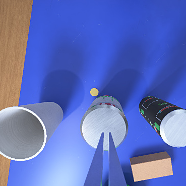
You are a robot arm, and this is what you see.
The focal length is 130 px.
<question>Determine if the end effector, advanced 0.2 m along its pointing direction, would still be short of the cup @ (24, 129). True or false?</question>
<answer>false</answer>
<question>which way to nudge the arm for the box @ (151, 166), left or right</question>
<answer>right</answer>
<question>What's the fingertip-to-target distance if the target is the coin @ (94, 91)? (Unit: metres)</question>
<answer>0.170</answer>
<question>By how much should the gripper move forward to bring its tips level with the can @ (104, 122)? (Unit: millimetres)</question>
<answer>56</answer>
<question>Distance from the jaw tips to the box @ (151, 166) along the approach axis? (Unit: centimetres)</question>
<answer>13.6</answer>
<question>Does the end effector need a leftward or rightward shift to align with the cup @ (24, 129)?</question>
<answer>left</answer>
